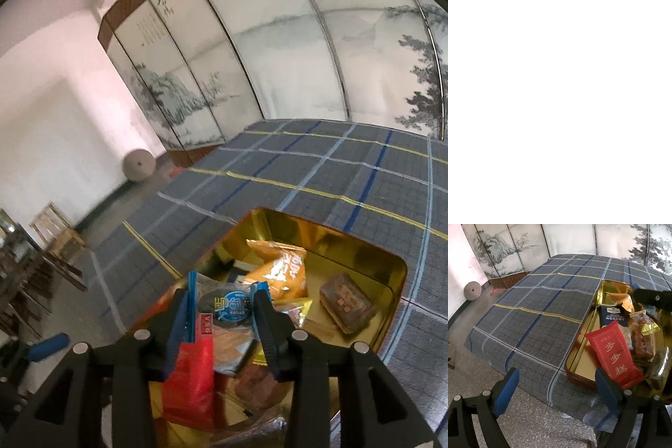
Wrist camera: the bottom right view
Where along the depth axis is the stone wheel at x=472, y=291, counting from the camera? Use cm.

187.8 centimeters

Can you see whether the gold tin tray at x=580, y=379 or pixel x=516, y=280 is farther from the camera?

Pixel x=516, y=280

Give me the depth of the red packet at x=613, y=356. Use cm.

15.2 centimeters

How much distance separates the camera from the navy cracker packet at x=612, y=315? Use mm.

208 millimeters

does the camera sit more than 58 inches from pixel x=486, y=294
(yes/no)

Yes

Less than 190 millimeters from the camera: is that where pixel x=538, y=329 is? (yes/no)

No

